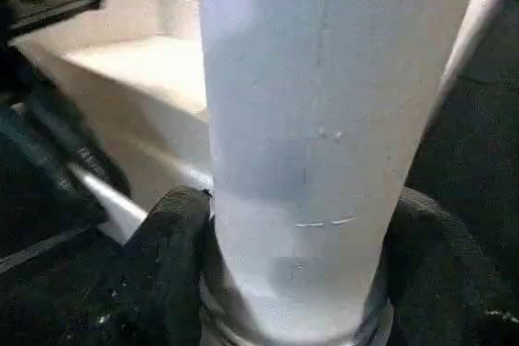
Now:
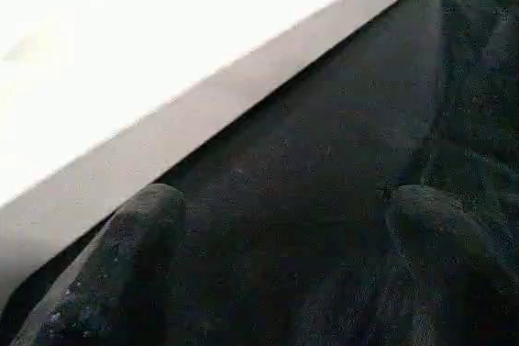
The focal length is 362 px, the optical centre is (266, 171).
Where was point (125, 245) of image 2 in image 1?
on the gripper
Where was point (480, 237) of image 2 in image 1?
on the gripper
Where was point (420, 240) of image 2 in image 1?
on the gripper
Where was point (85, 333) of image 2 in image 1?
on the gripper
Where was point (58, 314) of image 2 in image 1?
on the gripper
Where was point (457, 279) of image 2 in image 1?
on the gripper
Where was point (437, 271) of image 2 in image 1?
on the gripper
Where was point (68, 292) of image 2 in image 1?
on the gripper
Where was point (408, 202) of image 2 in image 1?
on the gripper
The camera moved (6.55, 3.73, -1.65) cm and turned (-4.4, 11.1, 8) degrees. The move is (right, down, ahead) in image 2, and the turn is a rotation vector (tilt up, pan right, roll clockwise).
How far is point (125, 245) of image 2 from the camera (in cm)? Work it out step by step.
Match in image 1: it moves with the camera, so can't triangulate
Depth by eye: about 7.4 cm
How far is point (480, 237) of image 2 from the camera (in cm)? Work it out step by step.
Match in image 1: it moves with the camera, so can't triangulate
Depth by eye: about 7.3 cm
